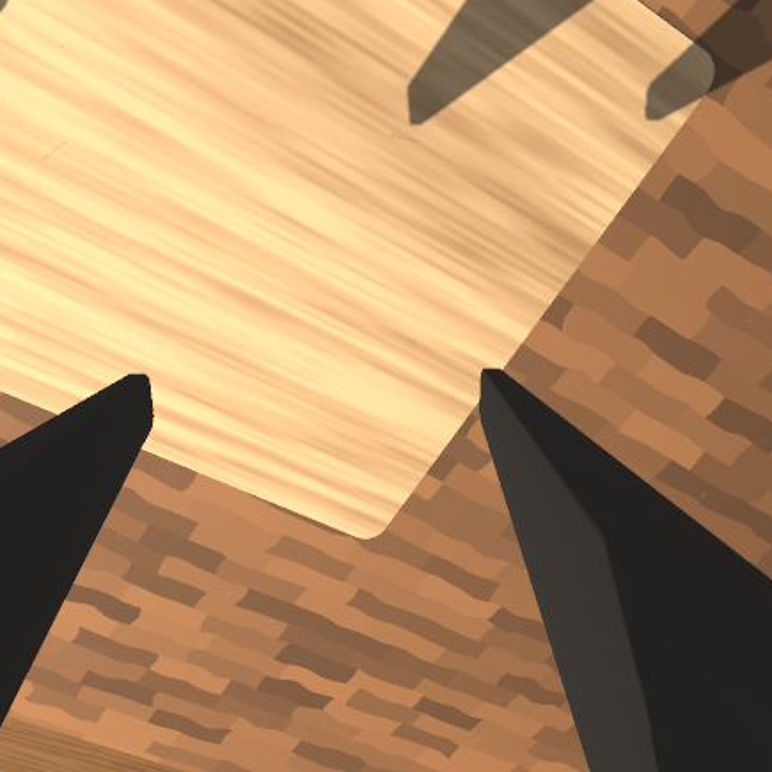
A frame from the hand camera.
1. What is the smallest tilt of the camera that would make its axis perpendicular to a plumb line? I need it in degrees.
60
